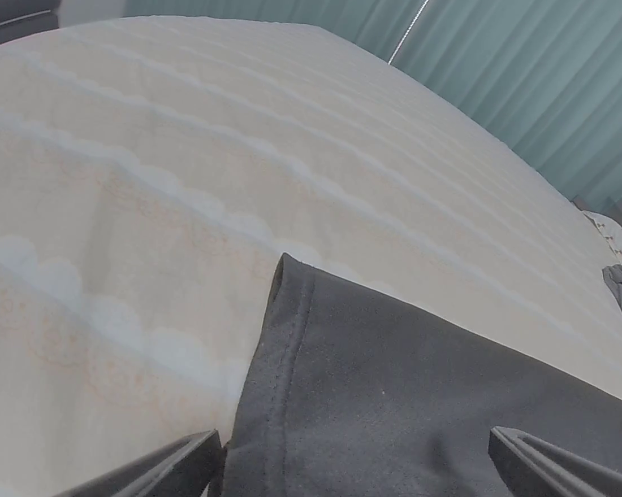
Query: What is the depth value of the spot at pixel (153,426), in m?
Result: 0.080 m from the camera.
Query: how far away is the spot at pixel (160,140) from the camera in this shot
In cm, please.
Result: 17.8 cm or so.
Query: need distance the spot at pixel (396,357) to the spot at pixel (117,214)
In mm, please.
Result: They're about 150 mm apart.
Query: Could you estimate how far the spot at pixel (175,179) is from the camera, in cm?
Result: I'd estimate 15.9 cm.
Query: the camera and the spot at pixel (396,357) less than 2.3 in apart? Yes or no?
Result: no
